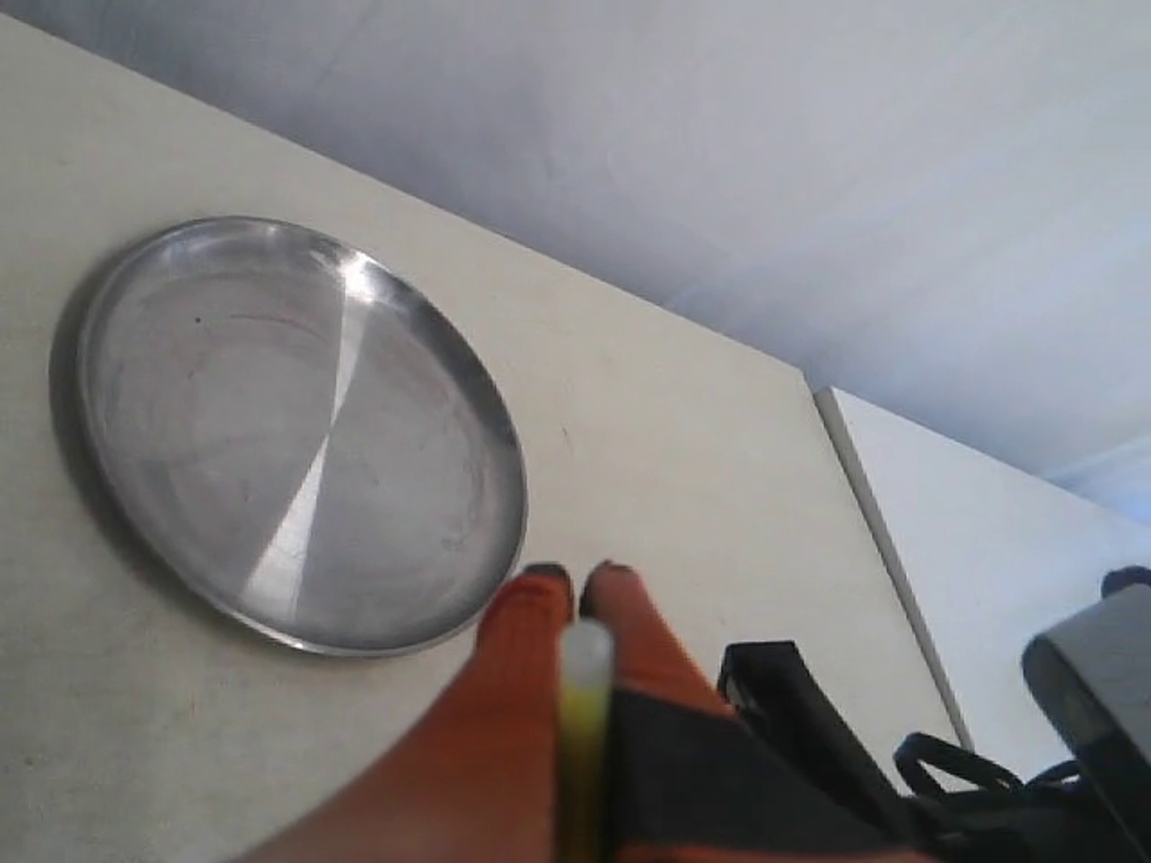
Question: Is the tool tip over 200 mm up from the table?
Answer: Yes.

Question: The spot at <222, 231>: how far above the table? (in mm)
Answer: 15 mm.

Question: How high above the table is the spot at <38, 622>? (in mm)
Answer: 0 mm.

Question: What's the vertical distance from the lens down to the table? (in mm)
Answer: 363 mm.

